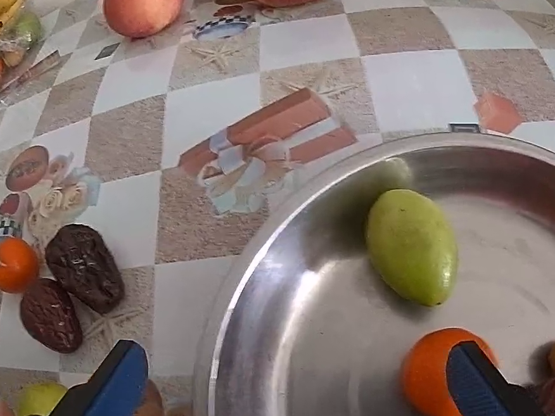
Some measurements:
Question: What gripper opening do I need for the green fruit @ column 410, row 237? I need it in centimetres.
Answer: 3.9cm

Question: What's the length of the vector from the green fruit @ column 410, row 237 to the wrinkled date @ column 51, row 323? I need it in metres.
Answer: 0.187m

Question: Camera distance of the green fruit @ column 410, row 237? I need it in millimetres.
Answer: 155mm

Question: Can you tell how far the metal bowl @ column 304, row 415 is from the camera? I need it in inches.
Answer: 6.5in

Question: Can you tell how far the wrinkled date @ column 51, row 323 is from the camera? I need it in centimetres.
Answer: 17.8cm

